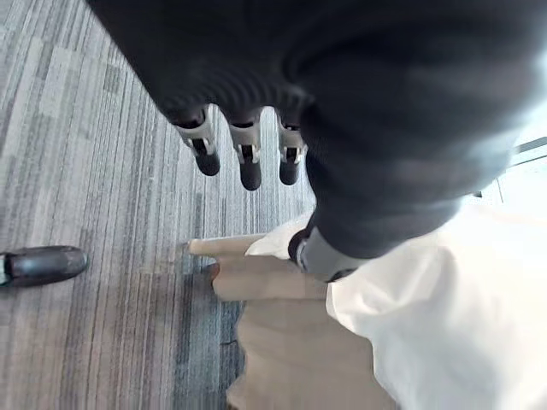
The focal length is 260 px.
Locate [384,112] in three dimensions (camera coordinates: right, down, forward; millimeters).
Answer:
(19, -19, 49)

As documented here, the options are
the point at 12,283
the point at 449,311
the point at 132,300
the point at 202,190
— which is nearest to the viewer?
the point at 449,311

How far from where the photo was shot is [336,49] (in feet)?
0.153

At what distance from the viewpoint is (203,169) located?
176 mm

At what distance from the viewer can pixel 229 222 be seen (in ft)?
2.252

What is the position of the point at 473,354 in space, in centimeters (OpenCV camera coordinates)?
(13.7, 10.1, 18.4)

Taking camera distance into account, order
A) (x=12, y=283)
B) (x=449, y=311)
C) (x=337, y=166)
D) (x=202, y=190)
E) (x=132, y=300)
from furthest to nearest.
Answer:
1. (x=202, y=190)
2. (x=132, y=300)
3. (x=12, y=283)
4. (x=449, y=311)
5. (x=337, y=166)

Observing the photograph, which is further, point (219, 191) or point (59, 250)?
point (219, 191)

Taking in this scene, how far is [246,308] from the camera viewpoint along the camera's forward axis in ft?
1.470

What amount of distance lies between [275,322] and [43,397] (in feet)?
1.347

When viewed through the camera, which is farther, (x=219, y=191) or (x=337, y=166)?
(x=219, y=191)

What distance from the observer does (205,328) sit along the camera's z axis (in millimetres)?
594

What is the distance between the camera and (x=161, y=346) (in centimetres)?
53.3

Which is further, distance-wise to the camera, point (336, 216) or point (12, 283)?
point (12, 283)

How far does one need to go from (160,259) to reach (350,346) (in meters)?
0.439

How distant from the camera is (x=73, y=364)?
447 millimetres

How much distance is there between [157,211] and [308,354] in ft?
1.441

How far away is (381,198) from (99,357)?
23.77 inches

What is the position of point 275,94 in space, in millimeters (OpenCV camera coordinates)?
(-2, -31, 67)

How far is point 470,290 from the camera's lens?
194 millimetres

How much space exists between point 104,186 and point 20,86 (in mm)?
231

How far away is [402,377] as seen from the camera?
0.214 metres
